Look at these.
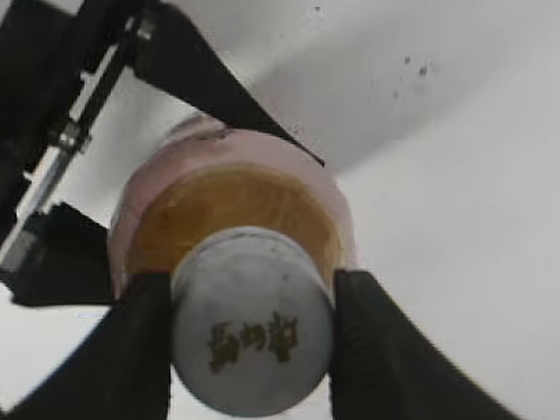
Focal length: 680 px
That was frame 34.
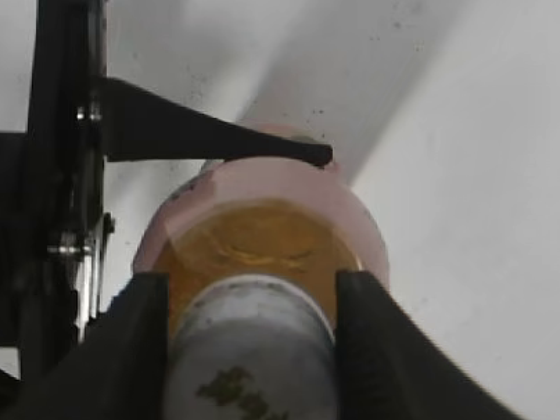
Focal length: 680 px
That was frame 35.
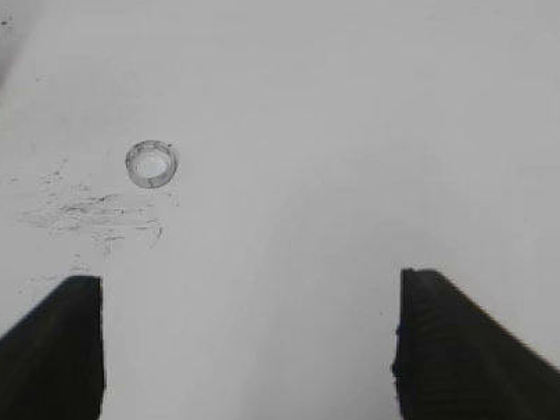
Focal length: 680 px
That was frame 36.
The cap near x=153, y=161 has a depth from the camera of 43.4 cm.
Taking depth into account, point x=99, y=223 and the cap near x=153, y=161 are 5.5 cm apart.
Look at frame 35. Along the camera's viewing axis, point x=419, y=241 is 33.0 cm out.
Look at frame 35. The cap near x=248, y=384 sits 10.8 cm from the camera.
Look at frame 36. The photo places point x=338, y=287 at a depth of 39.0 cm.
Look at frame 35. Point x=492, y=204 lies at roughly 32.6 cm from the camera.
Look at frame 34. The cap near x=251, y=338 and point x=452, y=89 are 25.0 cm apart.
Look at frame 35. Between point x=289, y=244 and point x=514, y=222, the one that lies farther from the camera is point x=514, y=222.
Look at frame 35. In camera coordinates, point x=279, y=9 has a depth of 30.9 cm.
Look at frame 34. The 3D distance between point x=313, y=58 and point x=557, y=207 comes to 14.4 cm.
